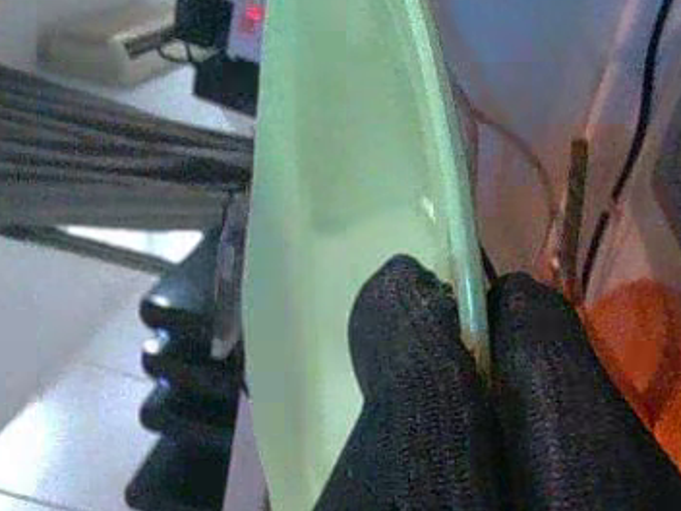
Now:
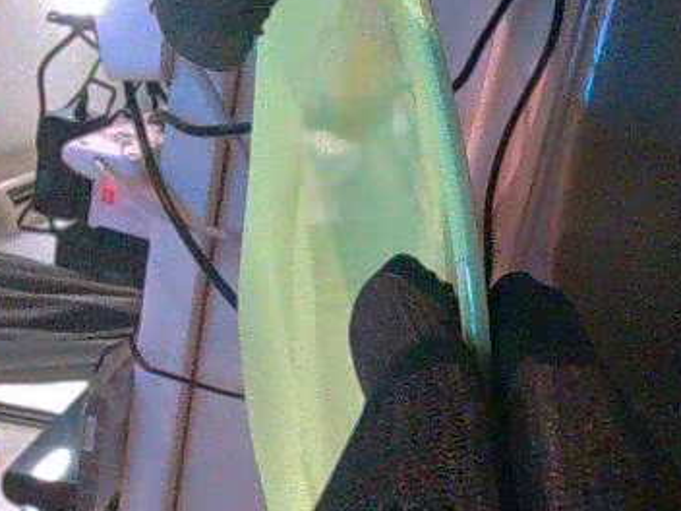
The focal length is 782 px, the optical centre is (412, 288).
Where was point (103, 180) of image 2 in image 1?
[244, 4]
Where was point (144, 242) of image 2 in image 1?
hidden
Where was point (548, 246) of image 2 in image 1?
out of view
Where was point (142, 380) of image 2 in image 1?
hidden
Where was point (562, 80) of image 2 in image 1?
out of view
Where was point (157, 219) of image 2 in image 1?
hidden
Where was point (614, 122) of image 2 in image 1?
out of view
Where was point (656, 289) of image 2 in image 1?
out of view
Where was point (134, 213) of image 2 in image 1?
hidden
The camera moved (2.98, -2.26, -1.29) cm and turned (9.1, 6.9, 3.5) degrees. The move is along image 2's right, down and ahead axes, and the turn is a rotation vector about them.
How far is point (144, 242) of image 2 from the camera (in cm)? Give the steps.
Match in image 1: hidden, so can't triangulate
Depth ≈ 57.8 cm
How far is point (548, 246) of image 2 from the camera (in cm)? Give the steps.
Match in image 1: out of view, so can't triangulate
Depth ≈ 41.1 cm
